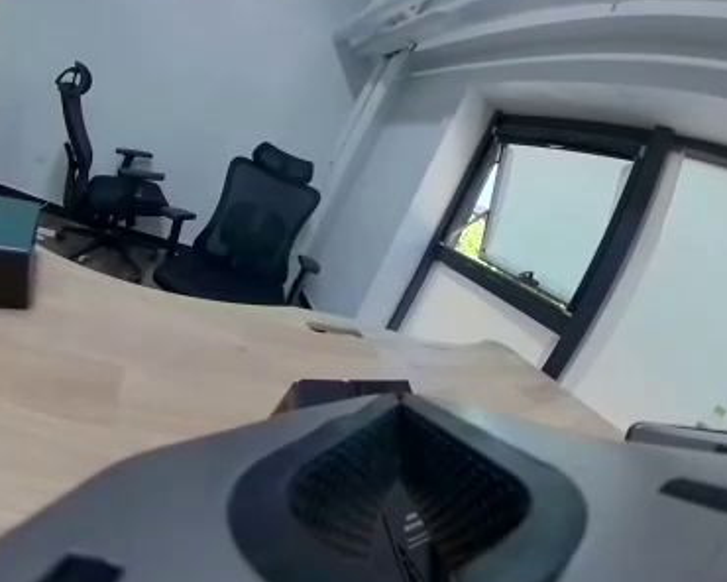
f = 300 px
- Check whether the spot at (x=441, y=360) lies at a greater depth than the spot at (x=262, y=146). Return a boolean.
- false
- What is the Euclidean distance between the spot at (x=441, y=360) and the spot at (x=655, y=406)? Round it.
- around 87 cm
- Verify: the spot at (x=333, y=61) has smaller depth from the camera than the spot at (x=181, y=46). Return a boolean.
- false
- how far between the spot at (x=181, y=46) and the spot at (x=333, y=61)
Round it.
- around 104 cm
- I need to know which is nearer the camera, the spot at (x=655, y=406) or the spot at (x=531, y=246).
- the spot at (x=655, y=406)
